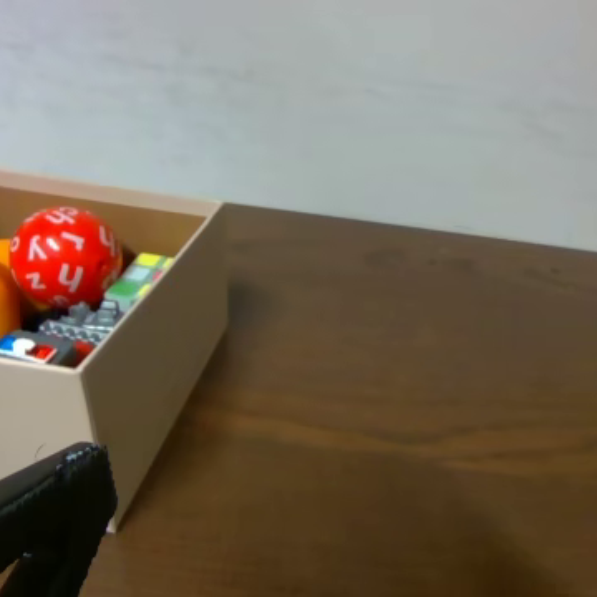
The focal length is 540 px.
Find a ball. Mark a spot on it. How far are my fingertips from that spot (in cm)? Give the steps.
Where the fingertips would meet: pixel (358, 494), depth ≈ 9.5 cm
Ball: pixel (63, 247), depth ≈ 31.3 cm
Forward = object depth − fingertip depth = 31.3 − 9.5 = 21.8 cm
Right of the fingertips ≈ -17.3 cm
Down from the fingertips ≈ -6.3 cm
Total distance = √(forward² + right² + down²) = √(21.8² + (-17.3)² + (-6.3)²) = 28.5 cm
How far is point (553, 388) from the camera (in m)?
0.40
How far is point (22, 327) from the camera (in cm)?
33.8
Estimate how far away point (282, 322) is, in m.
0.43
